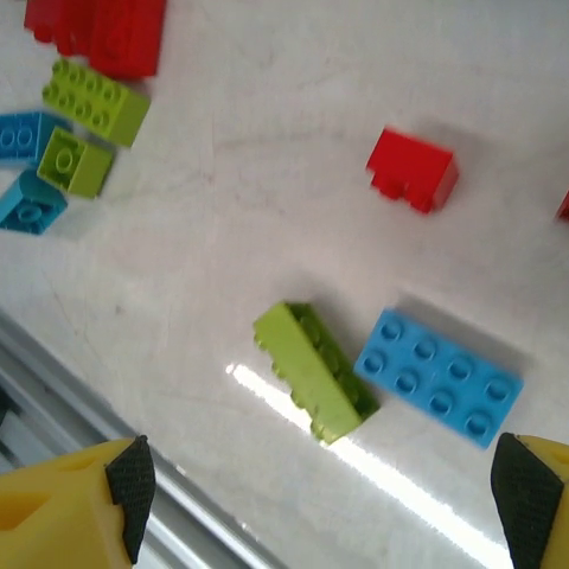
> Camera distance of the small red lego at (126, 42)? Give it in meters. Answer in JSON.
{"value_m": 0.26}
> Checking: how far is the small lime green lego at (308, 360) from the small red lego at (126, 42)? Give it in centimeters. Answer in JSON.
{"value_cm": 21}
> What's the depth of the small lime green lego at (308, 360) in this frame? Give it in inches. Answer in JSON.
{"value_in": 8}
